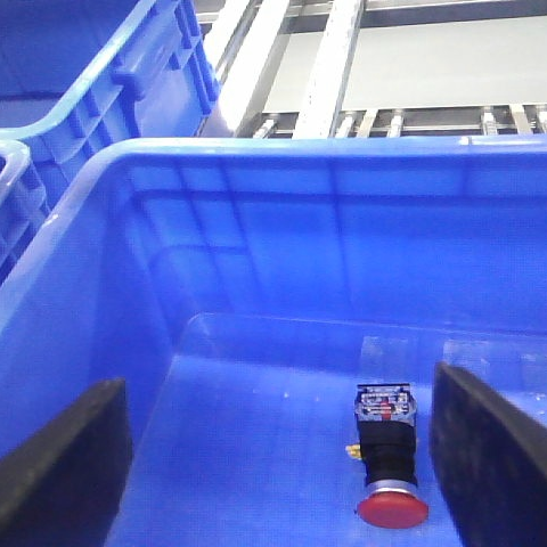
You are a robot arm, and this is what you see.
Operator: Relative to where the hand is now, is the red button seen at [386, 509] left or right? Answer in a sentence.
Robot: The lateral correction needed for the red button seen at [386, 509] is to the right.
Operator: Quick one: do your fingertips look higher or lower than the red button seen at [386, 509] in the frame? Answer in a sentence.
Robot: In the frame, the fingertips appear higher than the red button seen at [386, 509].
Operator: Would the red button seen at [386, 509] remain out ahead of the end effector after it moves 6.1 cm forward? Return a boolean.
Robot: True
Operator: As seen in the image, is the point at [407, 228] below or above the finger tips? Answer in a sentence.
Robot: In the image, the point at [407, 228] is above the finger tips.
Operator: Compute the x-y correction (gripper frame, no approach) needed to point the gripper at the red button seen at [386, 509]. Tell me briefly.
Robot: The gripper should go 6.0 cm right and 15.5 cm down.
